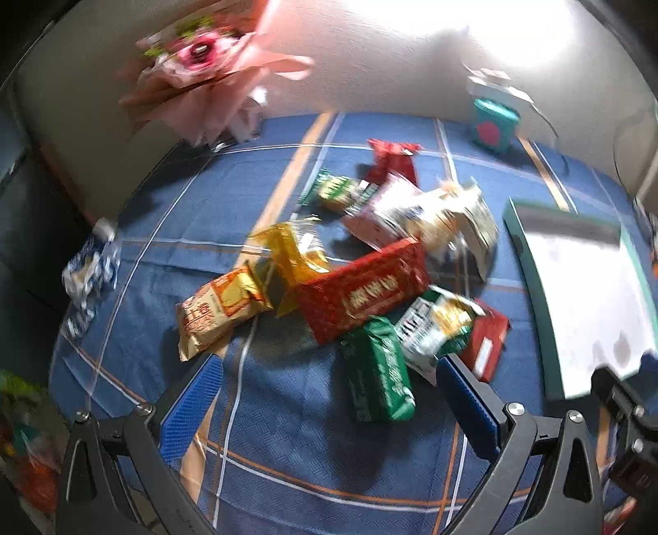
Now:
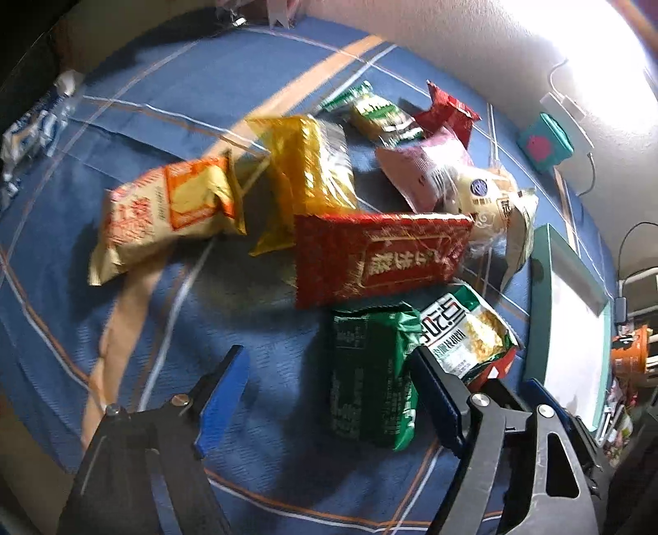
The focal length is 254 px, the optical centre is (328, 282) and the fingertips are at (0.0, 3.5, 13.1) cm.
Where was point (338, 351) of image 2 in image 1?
[346, 362]
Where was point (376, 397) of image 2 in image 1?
[371, 383]
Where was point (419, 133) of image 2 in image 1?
[374, 189]
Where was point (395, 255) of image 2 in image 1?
[364, 288]
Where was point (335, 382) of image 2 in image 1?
[351, 385]
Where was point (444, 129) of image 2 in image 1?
[390, 176]
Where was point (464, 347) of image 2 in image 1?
[434, 330]
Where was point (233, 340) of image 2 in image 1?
[281, 374]
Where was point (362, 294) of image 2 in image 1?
[356, 321]
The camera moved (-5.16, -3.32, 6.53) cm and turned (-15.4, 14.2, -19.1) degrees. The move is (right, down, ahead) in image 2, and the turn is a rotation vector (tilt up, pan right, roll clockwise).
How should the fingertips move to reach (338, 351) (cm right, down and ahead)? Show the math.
In image 1: (346, 362)
Lens distortion: small
With the camera's turn undone = (346, 362) rotated by (15.4, -14.2, 19.1) degrees = (268, 284)
Disparity in x = 268 - 338 = -70 px
Pixels from centre = 268 - 328 = -60 px
Depth = (focal length * move right - pixels from centre * move ahead) / disparity = (254 * (-5.16) - (-60) * 6.53) / (-70) = (-1310.64 - (-391.8)) / (-70) = -918.84 / (-70) = 13.1 cm
Right of the camera = (x - centre x) * depth / focal length = (338 - 328) * 13.1 / 254 = 0.5 cm
Down from the camera = (y - centre y) * depth / focal length = (351 - 282) * 13.1 / 254 = 3.6 cm
Offset = (right, down, depth) - fingertips = (0.5, 3.6, 13.1) - (0.0, 3.5, 13.1) = (0.5, 0.1, 0.0) cm
Between the fingers? yes
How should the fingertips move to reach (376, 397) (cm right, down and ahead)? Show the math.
In image 1: (371, 383)
Lens distortion: small
With the camera's turn undone = (371, 383) rotated by (15.4, -14.2, 19.1) degrees = (285, 309)
Disparity in x = 285 - 376 = -91 px
Pixels from centre = 285 - 328 = -43 px
Depth = (focal length * move right - pixels from centre * move ahead) / disparity = (254 * (-5.16) - (-43) * 6.53) / (-91) = (-1310.64 - (-280.79)) / (-91) = -1029.85 / (-91) = 11.3 cm
Right of the camera ~ 2.3 cm
Down from the camera ~ 5.6 cm
Offset = (right, down, depth) - fingertips = (2.3, 5.6, 11.3) - (0.0, 3.5, 13.1) = (2.3, 2.1, -1.8) cm
Between the fingers? maybe
